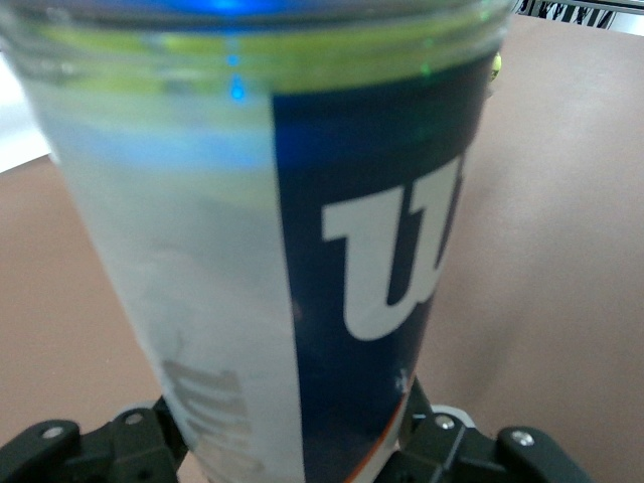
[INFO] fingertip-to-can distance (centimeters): 13
